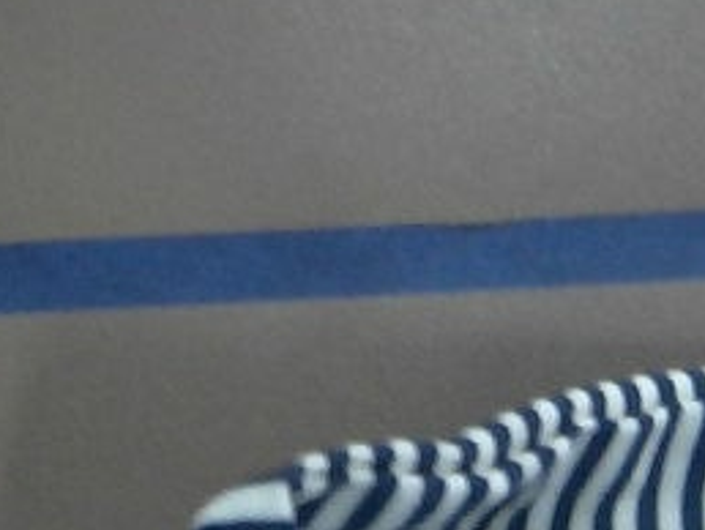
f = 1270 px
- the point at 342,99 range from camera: 0.187 m.
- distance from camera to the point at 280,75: 0.186 m.
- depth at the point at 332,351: 0.179 m.
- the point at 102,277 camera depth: 0.176 m.
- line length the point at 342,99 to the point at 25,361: 0.059 m.
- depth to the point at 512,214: 0.186 m.
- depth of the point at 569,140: 0.190 m.
